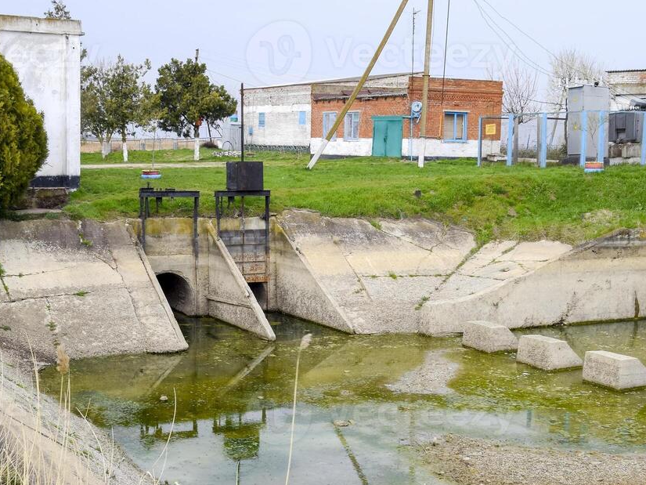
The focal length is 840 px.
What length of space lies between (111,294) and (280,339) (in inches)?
136

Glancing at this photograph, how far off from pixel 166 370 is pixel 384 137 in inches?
981

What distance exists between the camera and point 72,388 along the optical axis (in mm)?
12944

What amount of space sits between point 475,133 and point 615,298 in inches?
739

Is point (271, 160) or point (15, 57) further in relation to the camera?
point (271, 160)

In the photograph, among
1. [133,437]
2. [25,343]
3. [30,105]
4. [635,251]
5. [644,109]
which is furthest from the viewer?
[644,109]

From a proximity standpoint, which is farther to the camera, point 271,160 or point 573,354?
point 271,160

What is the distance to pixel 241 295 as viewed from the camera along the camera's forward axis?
17557 mm

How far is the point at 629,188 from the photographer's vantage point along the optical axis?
919 inches

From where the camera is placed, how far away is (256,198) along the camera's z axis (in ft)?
67.1

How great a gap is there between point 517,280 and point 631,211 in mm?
5459

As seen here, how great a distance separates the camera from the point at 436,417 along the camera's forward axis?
12.2 m

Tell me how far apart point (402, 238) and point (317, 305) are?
3137 millimetres

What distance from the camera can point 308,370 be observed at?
14789 millimetres

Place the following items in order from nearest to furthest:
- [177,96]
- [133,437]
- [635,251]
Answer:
[133,437], [635,251], [177,96]

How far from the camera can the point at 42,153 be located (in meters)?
17.1

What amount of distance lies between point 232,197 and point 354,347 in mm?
5165

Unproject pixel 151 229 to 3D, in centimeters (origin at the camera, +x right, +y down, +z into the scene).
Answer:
(-375, -27, 1844)

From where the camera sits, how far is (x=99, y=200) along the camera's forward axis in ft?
62.2

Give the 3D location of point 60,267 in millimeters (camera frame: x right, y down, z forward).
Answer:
(-5069, 486, 16294)

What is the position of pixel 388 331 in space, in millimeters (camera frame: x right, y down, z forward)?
(1376, 1870, 17644)

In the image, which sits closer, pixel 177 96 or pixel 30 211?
pixel 30 211

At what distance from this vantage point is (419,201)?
21528 millimetres
